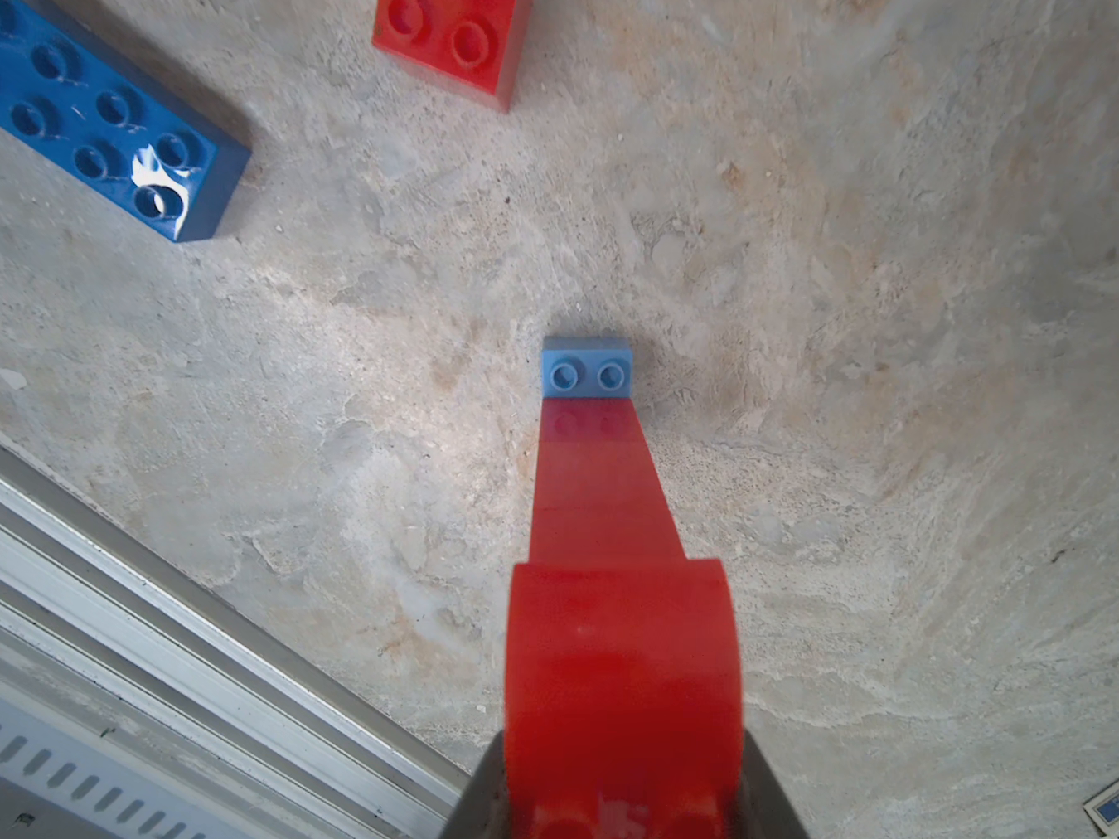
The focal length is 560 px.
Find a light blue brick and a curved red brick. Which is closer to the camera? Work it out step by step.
Light blue brick: at (587, 371), depth ≈ 19.5 cm
Curved red brick: at (622, 659), depth ≈ 7.4 cm
Comparison: 7.4 < 19.5
Answer: curved red brick
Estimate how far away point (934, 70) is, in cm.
18.9
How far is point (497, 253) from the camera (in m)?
0.20
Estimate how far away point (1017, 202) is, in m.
0.21
